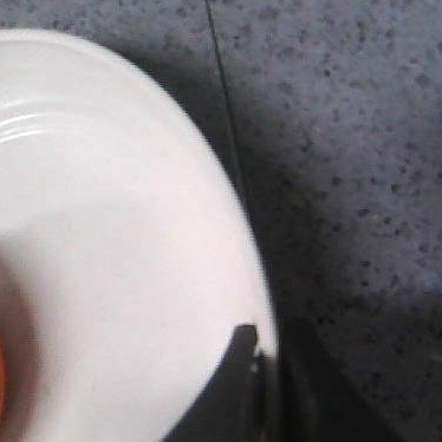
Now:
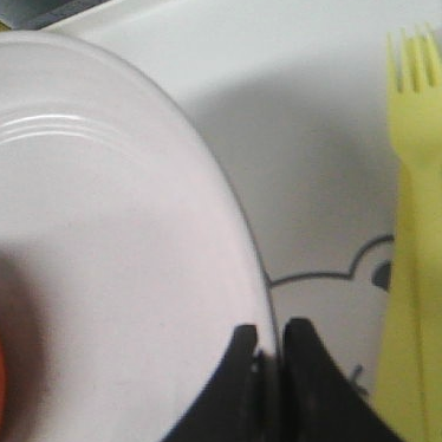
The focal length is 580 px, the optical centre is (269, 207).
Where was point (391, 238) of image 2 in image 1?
out of view
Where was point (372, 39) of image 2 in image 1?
out of view
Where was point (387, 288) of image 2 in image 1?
out of view
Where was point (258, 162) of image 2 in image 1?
out of view
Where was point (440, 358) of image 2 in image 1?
out of view
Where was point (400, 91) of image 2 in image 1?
out of view
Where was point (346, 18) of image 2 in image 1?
out of view
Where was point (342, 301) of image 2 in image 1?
out of view
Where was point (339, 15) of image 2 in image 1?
out of view
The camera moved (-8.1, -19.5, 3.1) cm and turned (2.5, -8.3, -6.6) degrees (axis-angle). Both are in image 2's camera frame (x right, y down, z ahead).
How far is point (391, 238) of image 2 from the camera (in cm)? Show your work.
Same point in image 1: out of view, so can't triangulate
Depth ≈ 21.8 cm
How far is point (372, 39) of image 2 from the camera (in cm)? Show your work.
Same point in image 1: out of view, so can't triangulate
Depth ≈ 24.9 cm
